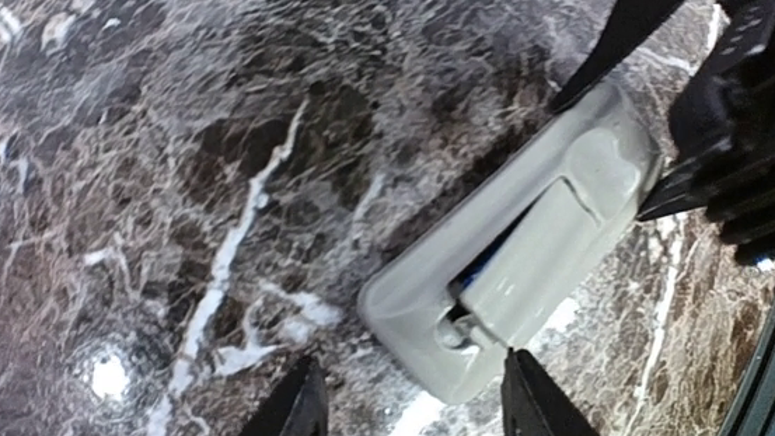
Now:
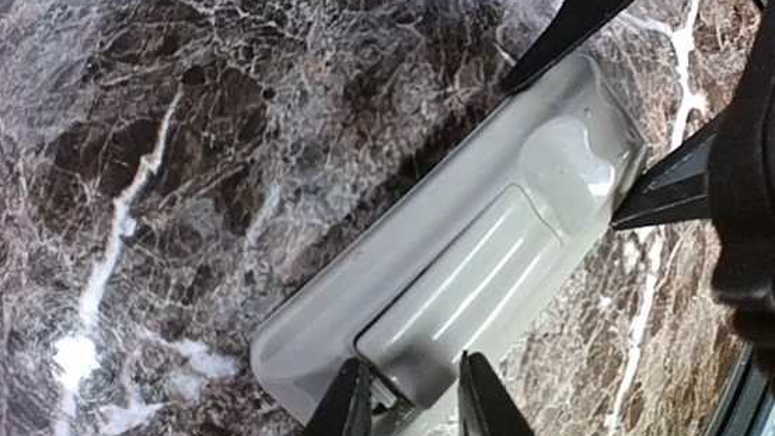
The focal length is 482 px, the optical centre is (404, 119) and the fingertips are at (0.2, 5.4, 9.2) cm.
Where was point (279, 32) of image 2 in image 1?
[382, 59]
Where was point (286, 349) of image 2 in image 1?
[393, 295]
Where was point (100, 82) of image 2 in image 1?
[241, 88]
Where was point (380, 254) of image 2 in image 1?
[465, 224]
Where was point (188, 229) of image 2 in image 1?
[310, 204]
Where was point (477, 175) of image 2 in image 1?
[535, 169]
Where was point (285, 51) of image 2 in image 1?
[387, 73]
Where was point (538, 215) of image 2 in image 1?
[581, 201]
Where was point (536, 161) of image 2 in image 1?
[578, 161]
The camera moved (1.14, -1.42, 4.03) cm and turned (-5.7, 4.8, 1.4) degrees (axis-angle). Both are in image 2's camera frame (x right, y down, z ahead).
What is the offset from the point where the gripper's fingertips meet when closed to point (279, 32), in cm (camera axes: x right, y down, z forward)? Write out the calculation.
In image 1: (382, 59)
Lens distortion: small
Without the rotation = (382, 59) rotated by (5.7, -4.8, -1.4) degrees = (338, 10)
Disparity in x = 338 - 279 = 59 px
Pixels from centre = 338 - 404 = -66 px
Depth = (focal length · move right - pixels from centre · move ahead) / disparity = (482 · 1.14 - (-66) · 4.03) / 59 = (549.48 - (-265.98)) / 59 = 815.46 / 59 = 13.8 cm
Right of the camera ≈ -3.7 cm
Down from the camera ≈ -2.6 cm
Offset = (right, down, depth) - fingertips = (-3.7, -2.6, 13.8) - (0.2, 5.4, 9.2) = (-3.9, -8.0, 4.6) cm
Would the fingertips close on that exact spot? no
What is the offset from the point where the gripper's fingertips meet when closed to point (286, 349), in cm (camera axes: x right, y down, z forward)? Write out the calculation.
In image 1: (393, 295)
Lens distortion: too large to triangulate
Depth ≈ 9.5 cm
Right of the camera ≈ -2.6 cm
Down from the camera ≈ 5.0 cm
Offset = (right, down, depth) - fingertips = (-2.6, 5.0, 9.5) - (0.2, 5.4, 9.2) = (-2.8, -0.4, 0.3) cm
Would the fingertips close on that exact spot? maybe
